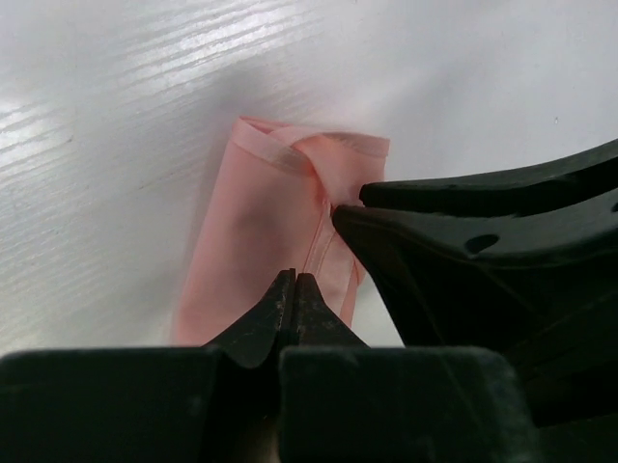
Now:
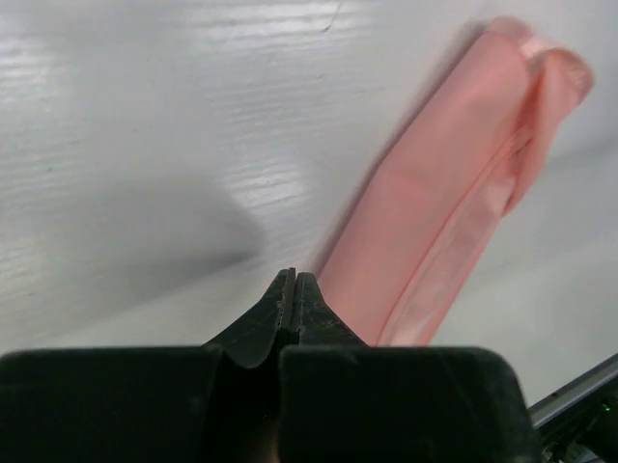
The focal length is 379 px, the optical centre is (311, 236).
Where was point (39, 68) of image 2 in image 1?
out of view
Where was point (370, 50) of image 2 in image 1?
[137, 142]
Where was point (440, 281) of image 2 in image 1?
hidden
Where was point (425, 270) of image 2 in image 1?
hidden
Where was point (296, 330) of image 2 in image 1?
on the gripper
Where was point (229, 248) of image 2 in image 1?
hidden
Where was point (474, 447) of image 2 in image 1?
on the gripper
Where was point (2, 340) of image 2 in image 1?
out of view
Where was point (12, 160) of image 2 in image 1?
out of view
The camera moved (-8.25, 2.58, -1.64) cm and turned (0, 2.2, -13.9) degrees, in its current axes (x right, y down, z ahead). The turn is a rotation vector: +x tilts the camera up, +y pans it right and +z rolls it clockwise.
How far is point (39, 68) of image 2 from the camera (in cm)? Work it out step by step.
In image 1: out of view, so can't triangulate
Depth by eye ≈ 10.9 cm
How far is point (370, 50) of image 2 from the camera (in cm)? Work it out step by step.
In image 1: (137, 142)
Lens distortion: small
Without the rotation = (137, 142) rotated by (0, -2.2, 13.9) degrees = (148, 99)
Shift in x = 148 - 370 = -222 px
Pixels from centre = 148 - 311 = -163 px
Depth = (focal length * move right - pixels from centre * move ahead) / shift = (379 * (-8.25) - (-163) * (-1.64)) / (-222) = (-3126.75 - 267.32) / (-222) = -3394.07 / (-222) = 15.3 cm
